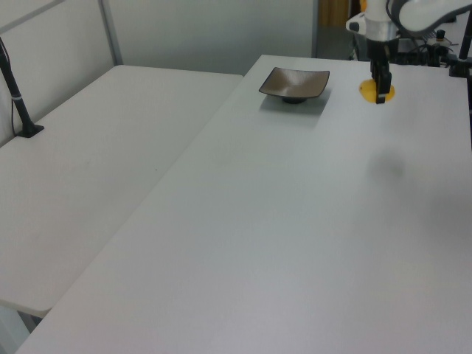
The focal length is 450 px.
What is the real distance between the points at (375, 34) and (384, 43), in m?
0.055
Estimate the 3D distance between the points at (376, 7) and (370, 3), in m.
0.016
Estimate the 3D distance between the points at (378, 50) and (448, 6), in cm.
21.9
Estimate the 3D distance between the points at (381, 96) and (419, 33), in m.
0.245
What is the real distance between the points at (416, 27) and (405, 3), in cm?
5.3
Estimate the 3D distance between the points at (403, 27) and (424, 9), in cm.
5.5
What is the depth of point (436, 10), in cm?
86.9
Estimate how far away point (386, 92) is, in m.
1.115
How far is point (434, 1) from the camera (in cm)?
86.2
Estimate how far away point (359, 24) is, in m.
1.066
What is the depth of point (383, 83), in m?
1.093
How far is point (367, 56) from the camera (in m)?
1.101
